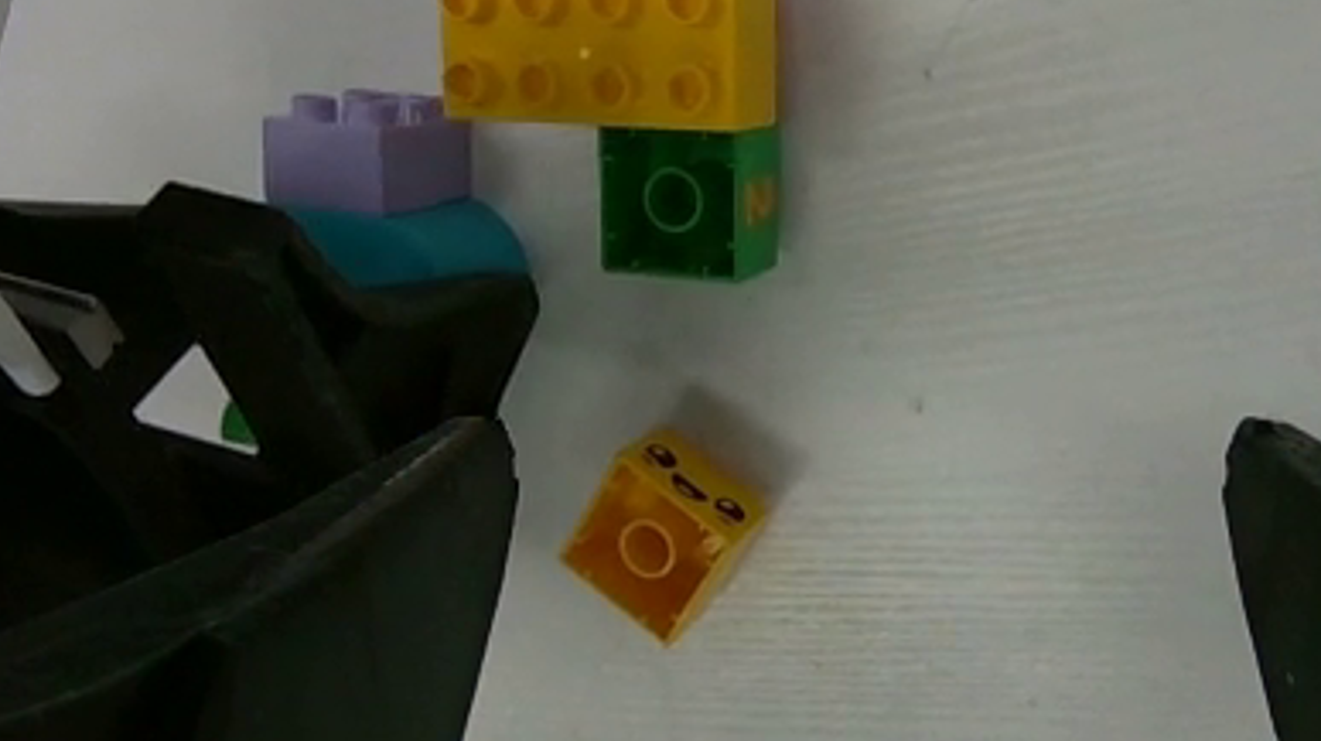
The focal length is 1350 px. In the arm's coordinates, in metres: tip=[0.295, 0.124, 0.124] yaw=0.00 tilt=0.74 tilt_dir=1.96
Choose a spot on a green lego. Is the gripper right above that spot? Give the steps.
Green lego: pixel (687, 196)
Spot straight below the gripper: (1080, 259)
Error right in the picture ≈ -0.076 m
Error up in the picture ≈ 0.011 m
Picture right, in the arm's axes = (cos(yaw), sin(yaw)) = (cos(0.00), sin(0.00)) = (1.000, 0.000)
Picture up, in the arm's axes = (-sin(yaw), cos(yaw)) = (0.000, 1.000)
Move = error right * picture right + error up * picture up = -0.076 * (1.000, 0.000) + 0.011 * (0.000, 1.000) = (-0.076, 0.011) m
Goal = tip + move = (0.295, 0.124) + (-0.076, 0.011) = (0.219, 0.135) m
Distance to move = sqrt((-0.076)^2 + 0.011^2) = 0.077 m
Lined up (within 0.02 m)? 0.077 >= 0.02, so no
